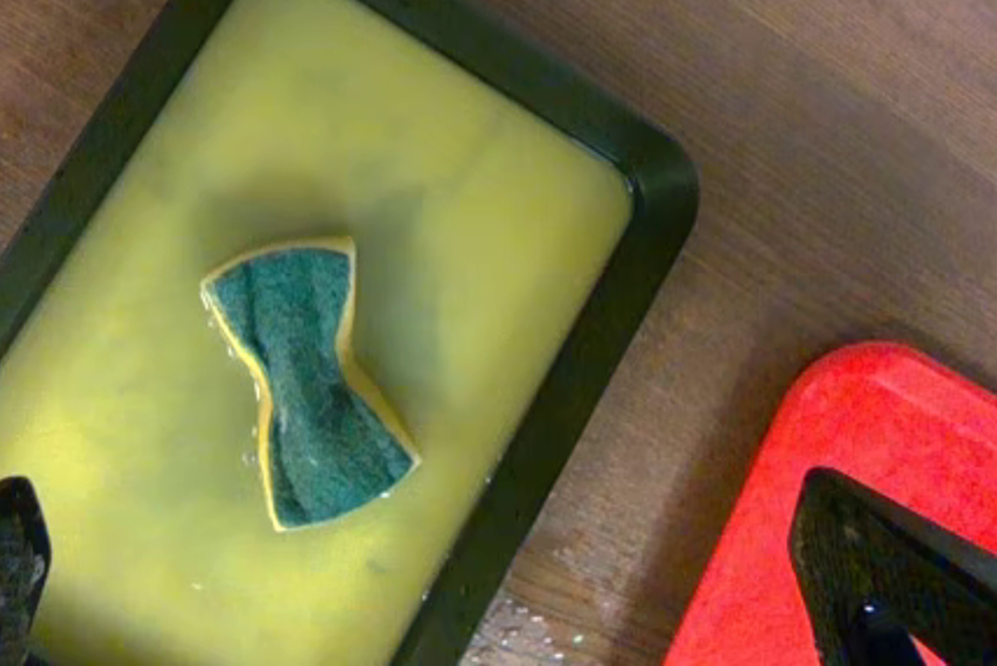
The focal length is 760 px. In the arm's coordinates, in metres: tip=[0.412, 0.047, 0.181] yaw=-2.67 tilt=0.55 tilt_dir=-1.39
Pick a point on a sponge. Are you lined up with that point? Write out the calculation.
Sponge: pixel (337, 452)
Where the gripper would land: (338, 383)
Offset right in the image ~ 0.000 m
Offset up in the image ~ -0.022 m
Image right, in the arm's axes = (cos(yaw), sin(yaw)) = (cos(-2.67), sin(-2.67)) = (-0.891, -0.454)
Image up, in the arm's axes = (-sin(yaw), cos(yaw)) = (0.454, -0.891)
Move = offset right * image right + offset up * image up = 0.000 * (-0.891, -0.454) + (-0.022) * (0.454, -0.891) = (-0.010, 0.020) m
New position = tip + move = (0.412, 0.047) + (-0.010, 0.020) = (0.402, 0.067) m
Distance to move = sqrt((-0.010)**2 + 0.020**2) = 0.022 m
Lined up (within 0.02 m)? 0.022 >= 0.02, so no
